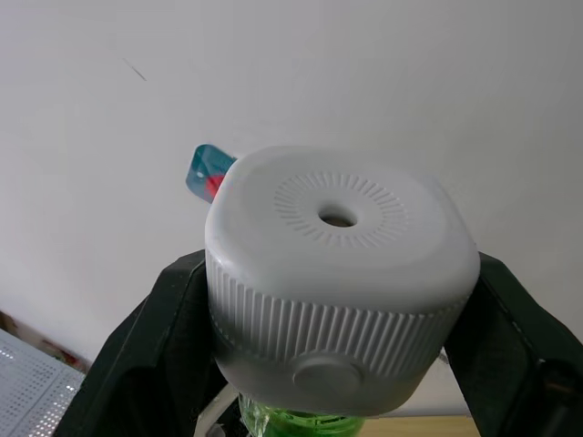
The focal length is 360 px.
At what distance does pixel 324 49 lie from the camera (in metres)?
0.201

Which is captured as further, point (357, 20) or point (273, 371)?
point (357, 20)

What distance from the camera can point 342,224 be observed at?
8.1 cm

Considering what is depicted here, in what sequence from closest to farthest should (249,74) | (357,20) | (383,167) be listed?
(383,167) < (357,20) < (249,74)

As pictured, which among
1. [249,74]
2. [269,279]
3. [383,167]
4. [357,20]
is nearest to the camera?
[269,279]

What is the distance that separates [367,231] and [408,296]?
1.5 cm

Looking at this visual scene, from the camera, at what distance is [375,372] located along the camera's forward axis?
0.229ft

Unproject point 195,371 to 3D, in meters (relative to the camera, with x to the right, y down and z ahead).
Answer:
(-0.020, 0.032, 0.072)

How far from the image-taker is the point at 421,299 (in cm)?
6.2

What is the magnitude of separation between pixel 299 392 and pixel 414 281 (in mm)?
34

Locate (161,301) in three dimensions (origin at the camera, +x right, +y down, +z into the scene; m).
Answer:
(-0.025, 0.017, 0.068)

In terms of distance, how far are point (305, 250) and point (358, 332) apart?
18 mm

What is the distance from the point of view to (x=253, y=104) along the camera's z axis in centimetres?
24.3

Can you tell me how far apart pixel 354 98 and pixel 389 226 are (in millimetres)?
158

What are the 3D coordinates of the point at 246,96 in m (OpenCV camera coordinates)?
(-0.031, -0.081, 0.242)

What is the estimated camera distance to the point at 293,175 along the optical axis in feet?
0.276

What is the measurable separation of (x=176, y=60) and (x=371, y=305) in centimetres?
24.1

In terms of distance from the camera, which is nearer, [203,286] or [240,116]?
[203,286]

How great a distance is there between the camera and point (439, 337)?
0.070 metres

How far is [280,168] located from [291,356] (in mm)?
42

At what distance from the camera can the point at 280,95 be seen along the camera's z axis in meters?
0.231

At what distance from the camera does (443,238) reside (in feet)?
0.231

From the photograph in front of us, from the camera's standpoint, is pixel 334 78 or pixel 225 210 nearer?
pixel 225 210
